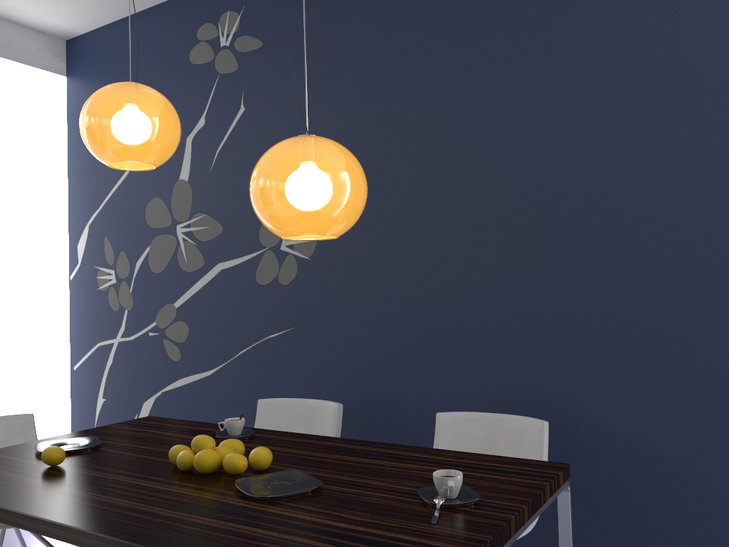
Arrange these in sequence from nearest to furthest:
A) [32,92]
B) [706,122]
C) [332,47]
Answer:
[706,122] → [332,47] → [32,92]

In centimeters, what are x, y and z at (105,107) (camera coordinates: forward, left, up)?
(220, 90, 58)

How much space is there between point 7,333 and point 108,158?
3.39m

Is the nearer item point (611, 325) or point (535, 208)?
point (611, 325)

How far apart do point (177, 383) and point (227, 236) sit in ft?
3.66

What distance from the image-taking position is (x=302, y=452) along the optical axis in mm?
2299

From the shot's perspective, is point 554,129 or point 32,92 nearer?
point 554,129

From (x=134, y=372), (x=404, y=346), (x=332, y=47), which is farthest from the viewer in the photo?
(x=134, y=372)

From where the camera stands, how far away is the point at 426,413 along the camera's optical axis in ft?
11.1

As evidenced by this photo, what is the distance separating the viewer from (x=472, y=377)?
3256 mm

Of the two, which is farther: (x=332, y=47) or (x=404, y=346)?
(x=332, y=47)

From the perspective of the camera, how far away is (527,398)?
3.10 m

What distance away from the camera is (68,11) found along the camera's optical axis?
15.3ft

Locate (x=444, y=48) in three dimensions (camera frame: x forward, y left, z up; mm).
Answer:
(3365, -427, 1201)

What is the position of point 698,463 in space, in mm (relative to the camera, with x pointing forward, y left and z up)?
(2705, -1429, -813)

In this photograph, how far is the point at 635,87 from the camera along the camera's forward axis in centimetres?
286

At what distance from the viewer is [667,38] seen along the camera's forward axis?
2793 millimetres

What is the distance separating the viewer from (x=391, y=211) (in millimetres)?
3523

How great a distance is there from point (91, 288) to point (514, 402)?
135 inches

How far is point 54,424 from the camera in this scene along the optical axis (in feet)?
17.2

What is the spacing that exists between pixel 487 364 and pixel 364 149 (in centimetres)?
139

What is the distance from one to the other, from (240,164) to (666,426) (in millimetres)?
2883

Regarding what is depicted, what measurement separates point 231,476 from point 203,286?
7.99 ft
